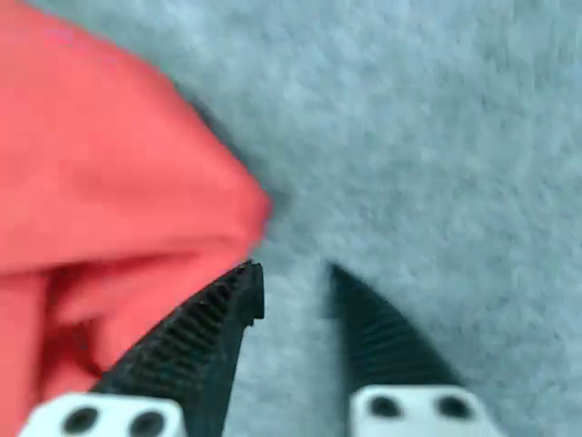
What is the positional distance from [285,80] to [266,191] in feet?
0.148

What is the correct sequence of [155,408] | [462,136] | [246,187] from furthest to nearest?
[462,136]
[246,187]
[155,408]

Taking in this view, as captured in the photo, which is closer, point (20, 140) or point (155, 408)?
point (155, 408)

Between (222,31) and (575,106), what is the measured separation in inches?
6.09

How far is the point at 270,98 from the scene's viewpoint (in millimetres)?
166

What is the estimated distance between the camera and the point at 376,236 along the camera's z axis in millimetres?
178

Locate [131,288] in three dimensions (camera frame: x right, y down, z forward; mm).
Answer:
(-61, 30, 163)

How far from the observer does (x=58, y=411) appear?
0.239ft

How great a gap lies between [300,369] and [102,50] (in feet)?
0.491

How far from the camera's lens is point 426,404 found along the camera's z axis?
76 millimetres

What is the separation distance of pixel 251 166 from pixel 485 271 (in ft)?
0.375

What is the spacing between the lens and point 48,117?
0.154 m

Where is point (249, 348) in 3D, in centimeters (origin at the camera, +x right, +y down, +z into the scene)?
(-1.5, 5.8, 17.7)

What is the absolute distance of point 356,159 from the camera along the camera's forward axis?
6.80 inches

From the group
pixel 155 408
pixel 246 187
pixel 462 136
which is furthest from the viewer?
pixel 462 136

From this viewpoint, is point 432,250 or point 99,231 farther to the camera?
point 432,250

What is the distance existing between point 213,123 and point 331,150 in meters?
0.049

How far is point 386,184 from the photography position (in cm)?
17.6

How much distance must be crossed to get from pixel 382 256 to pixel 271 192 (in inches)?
2.19

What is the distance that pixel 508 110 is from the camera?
0.586 feet

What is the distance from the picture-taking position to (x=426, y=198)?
7.07 inches

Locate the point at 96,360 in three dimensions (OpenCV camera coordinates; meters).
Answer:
(-0.074, 0.058, 0.163)
